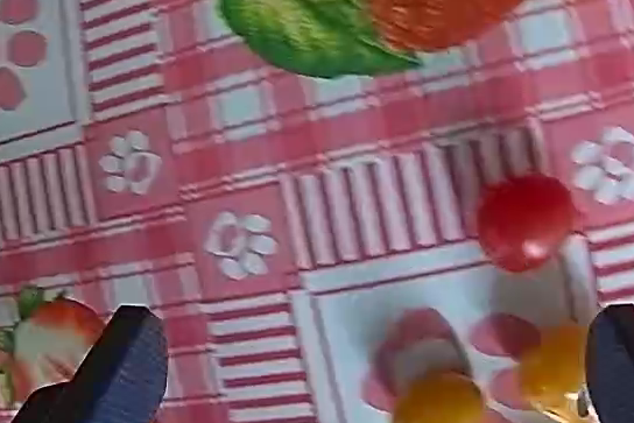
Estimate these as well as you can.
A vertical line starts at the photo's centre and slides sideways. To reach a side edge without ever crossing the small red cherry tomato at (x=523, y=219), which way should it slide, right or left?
Left.
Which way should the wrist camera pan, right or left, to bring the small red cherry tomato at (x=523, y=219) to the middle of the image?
Right.
